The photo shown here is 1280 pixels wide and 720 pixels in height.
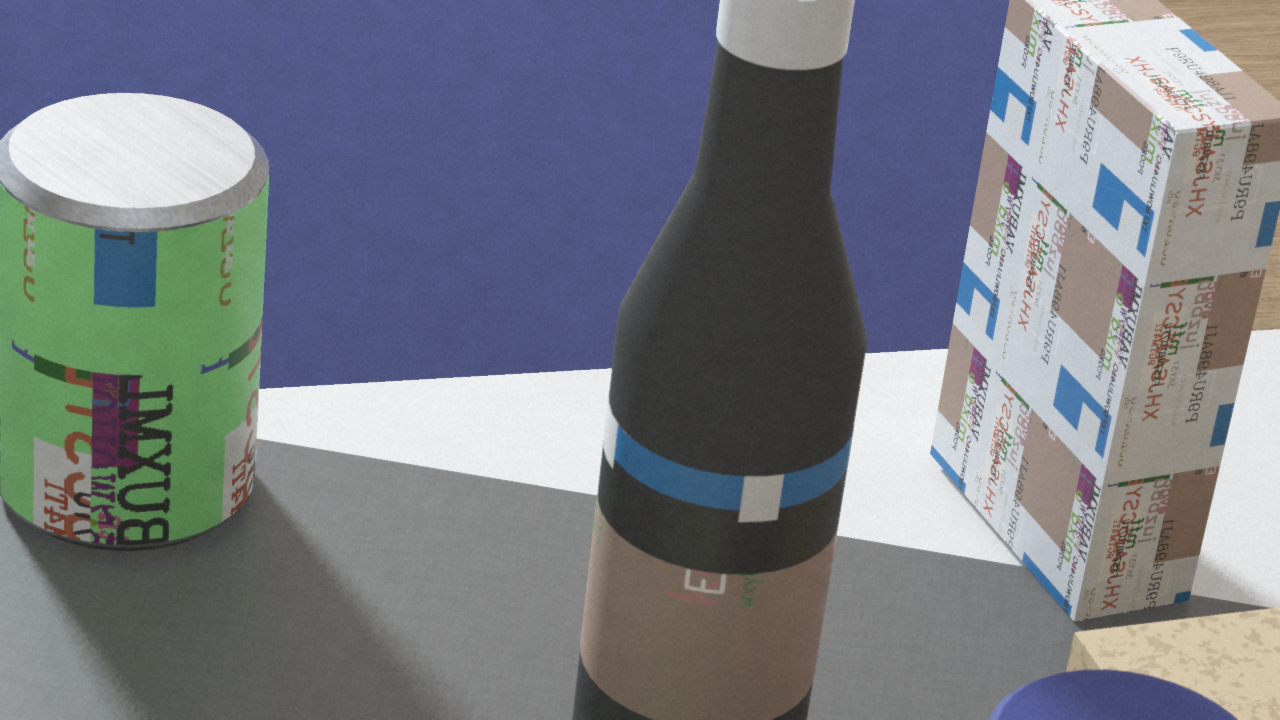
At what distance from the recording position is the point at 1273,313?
105.99 inches

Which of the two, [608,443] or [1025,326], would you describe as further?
[1025,326]

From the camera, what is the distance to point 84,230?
845 mm

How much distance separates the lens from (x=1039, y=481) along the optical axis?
92.7cm

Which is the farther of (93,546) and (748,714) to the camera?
(93,546)

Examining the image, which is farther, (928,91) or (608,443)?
(928,91)

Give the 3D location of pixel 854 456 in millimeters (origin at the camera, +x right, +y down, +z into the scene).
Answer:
(66, 30, 987)

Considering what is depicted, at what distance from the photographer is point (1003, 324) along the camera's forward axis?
935 millimetres

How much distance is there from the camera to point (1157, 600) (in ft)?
3.045

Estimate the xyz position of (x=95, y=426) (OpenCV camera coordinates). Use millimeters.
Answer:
(-148, 18, 876)

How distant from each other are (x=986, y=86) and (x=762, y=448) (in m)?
0.649

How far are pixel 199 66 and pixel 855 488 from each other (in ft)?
1.354

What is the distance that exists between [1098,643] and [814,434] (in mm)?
107

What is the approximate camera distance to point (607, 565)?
31.04 inches

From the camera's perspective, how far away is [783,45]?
715 millimetres

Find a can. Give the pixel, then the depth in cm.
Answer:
[130, 319], 85.9 cm

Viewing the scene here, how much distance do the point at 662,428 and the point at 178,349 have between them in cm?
17.3

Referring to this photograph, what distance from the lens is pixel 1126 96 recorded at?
33.77 inches
